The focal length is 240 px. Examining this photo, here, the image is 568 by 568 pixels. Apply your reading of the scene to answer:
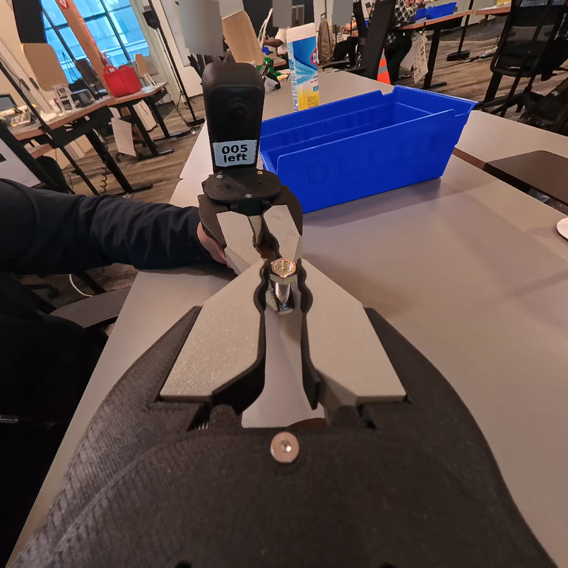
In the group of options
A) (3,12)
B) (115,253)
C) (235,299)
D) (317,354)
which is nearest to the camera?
(317,354)

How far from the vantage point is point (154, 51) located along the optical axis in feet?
15.15

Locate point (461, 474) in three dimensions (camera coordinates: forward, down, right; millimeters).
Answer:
(49, 39, 37)

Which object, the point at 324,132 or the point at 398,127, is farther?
the point at 324,132

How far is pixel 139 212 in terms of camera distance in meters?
0.34

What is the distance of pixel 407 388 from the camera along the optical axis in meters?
0.07

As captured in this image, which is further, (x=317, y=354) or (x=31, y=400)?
(x=31, y=400)

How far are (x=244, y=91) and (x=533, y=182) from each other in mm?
431

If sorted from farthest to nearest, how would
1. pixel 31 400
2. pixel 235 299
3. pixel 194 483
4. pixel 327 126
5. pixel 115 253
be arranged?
pixel 327 126, pixel 115 253, pixel 31 400, pixel 235 299, pixel 194 483

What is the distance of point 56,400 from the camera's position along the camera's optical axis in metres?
0.29

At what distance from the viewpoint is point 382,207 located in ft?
1.24

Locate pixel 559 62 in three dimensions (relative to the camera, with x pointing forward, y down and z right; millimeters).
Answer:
(1799, -1669, 2078)

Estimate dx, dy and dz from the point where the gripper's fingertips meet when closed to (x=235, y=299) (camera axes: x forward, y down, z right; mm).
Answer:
(-54, 21, -20)

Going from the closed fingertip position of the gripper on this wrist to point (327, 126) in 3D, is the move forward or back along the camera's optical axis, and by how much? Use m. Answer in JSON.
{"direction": "forward", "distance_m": 0.336}

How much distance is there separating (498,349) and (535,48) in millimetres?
2879

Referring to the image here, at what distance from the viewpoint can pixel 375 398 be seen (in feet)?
0.21

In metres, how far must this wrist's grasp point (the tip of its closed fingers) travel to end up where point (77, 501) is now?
0.13

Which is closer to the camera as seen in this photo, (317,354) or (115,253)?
(317,354)

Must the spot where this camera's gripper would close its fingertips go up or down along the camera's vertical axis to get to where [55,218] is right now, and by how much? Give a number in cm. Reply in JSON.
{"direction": "up", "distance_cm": 7.4}

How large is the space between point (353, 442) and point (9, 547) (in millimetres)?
396

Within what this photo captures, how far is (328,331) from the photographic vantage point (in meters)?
0.08

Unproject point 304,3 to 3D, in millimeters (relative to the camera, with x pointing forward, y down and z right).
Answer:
(4665, -5493, 408)

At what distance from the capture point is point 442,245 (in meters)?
0.30

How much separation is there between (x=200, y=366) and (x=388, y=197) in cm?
41.3

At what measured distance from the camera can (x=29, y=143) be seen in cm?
160.7

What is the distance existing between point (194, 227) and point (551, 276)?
0.41 meters

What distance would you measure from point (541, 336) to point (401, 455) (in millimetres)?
250
